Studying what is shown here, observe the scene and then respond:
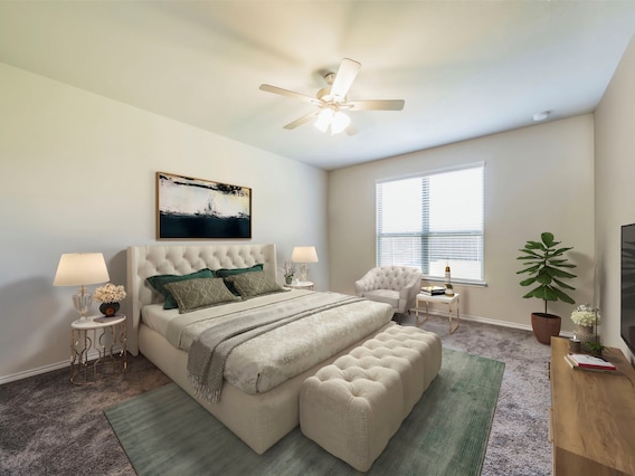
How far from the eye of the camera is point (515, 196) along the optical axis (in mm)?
3628

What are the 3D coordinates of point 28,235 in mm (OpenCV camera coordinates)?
(-2698, -27, 2586)

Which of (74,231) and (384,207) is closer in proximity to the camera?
(74,231)

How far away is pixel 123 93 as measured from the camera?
2889 millimetres

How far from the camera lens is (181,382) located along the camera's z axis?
91.6 inches

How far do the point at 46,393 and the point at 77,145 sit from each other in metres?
2.34

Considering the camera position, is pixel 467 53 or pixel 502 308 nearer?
pixel 467 53

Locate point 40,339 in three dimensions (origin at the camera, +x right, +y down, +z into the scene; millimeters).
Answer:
(-2644, 971, 2643)

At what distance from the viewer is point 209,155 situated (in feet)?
12.7

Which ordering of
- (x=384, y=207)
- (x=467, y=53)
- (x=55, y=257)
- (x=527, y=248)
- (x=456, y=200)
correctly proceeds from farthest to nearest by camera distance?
(x=384, y=207)
(x=456, y=200)
(x=527, y=248)
(x=55, y=257)
(x=467, y=53)

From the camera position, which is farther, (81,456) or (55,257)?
(55,257)

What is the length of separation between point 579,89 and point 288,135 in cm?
338

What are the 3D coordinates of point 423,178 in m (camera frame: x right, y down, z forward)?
(1.87, -1.05, 4.54)

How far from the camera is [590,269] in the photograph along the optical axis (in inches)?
123

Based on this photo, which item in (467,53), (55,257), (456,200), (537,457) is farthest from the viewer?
(456,200)

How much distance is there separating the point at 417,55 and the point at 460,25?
1.20 ft

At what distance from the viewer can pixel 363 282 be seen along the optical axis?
14.4 ft

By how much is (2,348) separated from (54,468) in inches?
63.6

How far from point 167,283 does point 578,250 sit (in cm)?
507

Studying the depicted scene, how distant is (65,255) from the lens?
244cm

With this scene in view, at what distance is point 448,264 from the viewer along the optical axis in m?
4.28

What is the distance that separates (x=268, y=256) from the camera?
4425 mm

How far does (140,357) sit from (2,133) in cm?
247
